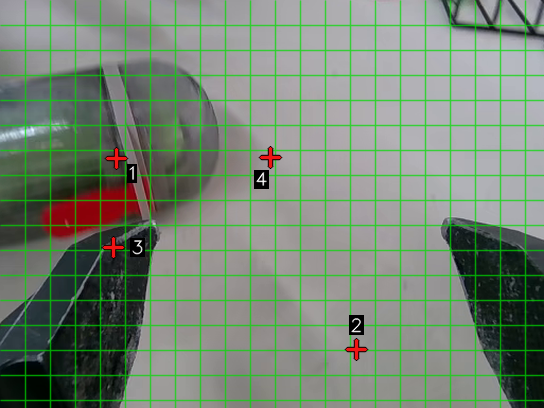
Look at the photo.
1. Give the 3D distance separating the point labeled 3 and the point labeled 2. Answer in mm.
101
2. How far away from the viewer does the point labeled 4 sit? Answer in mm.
222
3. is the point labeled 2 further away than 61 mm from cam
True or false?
True.
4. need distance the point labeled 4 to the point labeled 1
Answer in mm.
89
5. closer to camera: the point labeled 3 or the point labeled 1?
point labeled 3
